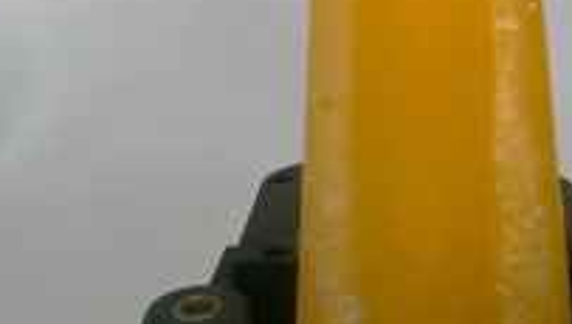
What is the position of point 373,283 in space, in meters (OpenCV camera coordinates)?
(0.010, 0.014, 0.071)

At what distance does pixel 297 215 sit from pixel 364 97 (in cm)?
2.6

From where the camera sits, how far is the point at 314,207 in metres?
0.08

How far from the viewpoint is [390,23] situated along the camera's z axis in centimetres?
8.3

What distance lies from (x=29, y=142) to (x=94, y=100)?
0.083 feet

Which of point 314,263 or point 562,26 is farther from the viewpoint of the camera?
point 562,26

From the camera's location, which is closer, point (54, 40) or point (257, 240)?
point (257, 240)

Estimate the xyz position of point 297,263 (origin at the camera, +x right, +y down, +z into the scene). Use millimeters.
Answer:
(2, 14, 83)

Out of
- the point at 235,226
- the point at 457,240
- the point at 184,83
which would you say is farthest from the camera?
the point at 184,83

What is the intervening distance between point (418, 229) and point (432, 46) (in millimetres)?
25

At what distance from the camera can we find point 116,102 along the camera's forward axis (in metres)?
0.23

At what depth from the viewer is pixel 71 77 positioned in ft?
0.75

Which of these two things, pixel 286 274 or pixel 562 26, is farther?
pixel 562 26

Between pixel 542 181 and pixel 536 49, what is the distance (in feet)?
0.06

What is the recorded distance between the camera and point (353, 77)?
8.1cm

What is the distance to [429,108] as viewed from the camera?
0.08 metres

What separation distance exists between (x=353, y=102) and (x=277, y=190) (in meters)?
0.03

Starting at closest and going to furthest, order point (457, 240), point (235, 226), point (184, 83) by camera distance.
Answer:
point (457, 240) → point (235, 226) → point (184, 83)

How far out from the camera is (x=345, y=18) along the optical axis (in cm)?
8.5

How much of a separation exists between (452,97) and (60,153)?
0.17m

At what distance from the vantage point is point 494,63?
0.260 feet

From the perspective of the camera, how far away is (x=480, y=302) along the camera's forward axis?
68 millimetres

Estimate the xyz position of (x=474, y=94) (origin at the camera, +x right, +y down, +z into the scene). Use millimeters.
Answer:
(24, -9, 78)
